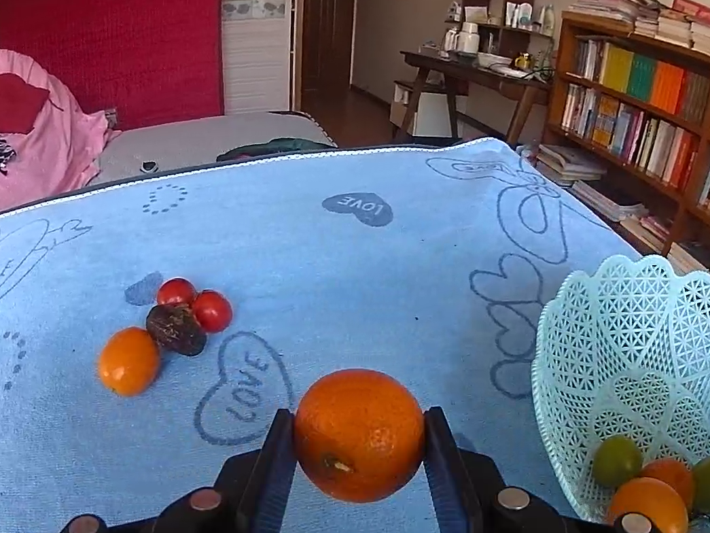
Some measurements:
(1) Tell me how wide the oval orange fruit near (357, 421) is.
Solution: 3.5 centimetres
